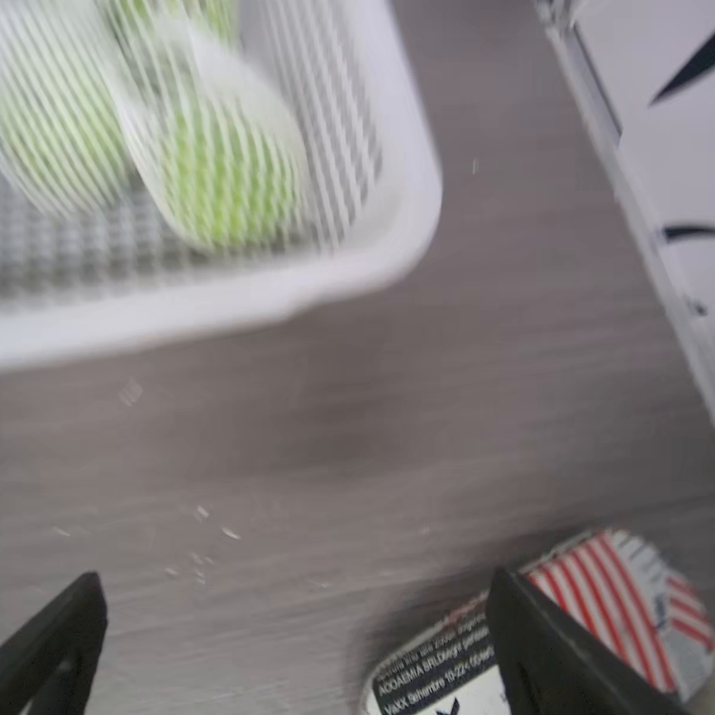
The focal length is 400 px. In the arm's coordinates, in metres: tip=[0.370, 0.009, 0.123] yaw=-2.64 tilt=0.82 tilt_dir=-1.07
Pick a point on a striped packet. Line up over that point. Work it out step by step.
Striped packet: pixel (621, 594)
Going straight down, the gripper lands at: (306, 554)
Error right in the image ≈ 0.137 m
Error up in the image ≈ -0.011 m
Image right, in the arm's axes = (cos(yaw), sin(yaw)) = (cos(-2.64), sin(-2.64)) = (-0.877, -0.481)
Image up, in the arm's axes = (-sin(yaw), cos(yaw)) = (0.481, -0.877)
Move = error right × image right + error up × image up = 0.137 × (-0.877, -0.481) + (-0.011) × (0.481, -0.877) = (-0.125, -0.056) m
Goal = tip + move = (0.370, 0.009) + (-0.125, -0.056) = (0.245, -0.047) m
Distance to move = √((-0.125)² + (-0.056)²) = 0.137 m
Lined up already (within 0.02 m)? 0.137 ≥ 0.02, so no
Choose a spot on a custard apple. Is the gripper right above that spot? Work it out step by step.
Custard apple: pixel (216, 174)
Going straight down, the gripper lands at: (306, 554)
Error right in the image ≈ -0.047 m
Error up in the image ≈ 0.166 m
Image right, in the arm's axes = (cos(yaw), sin(yaw)) = (cos(-2.64), sin(-2.64)) = (-0.877, -0.481)
Image up, in the arm's axes = (-sin(yaw), cos(yaw)) = (0.481, -0.877)
Move = error right × image right + error up × image up = -0.047 × (-0.877, -0.481) + 0.166 × (0.481, -0.877) = (0.121, -0.123) m
Goal = tip + move = (0.370, 0.009) + (0.121, -0.123) = (0.491, -0.114) m
Distance to move = √(0.121² + (-0.123)²) = 0.173 m
Lined up (within 0.02 m)? 0.173 ≥ 0.02, so no
